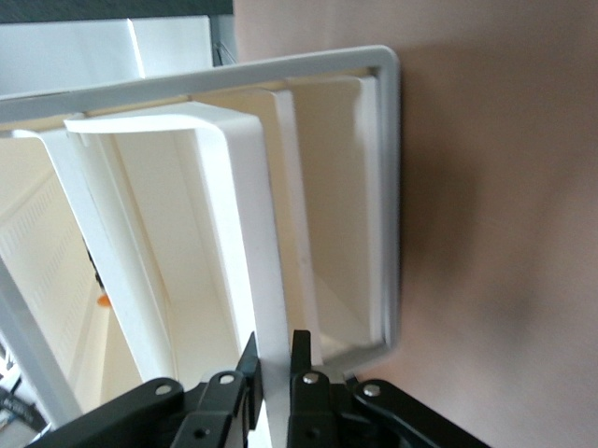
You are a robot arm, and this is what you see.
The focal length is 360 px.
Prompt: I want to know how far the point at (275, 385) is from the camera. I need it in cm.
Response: 13.8 cm

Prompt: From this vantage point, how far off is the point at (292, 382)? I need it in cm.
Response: 12.0 cm

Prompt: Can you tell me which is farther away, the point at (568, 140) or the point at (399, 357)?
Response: the point at (399, 357)

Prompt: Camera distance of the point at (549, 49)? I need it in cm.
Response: 16.8 cm

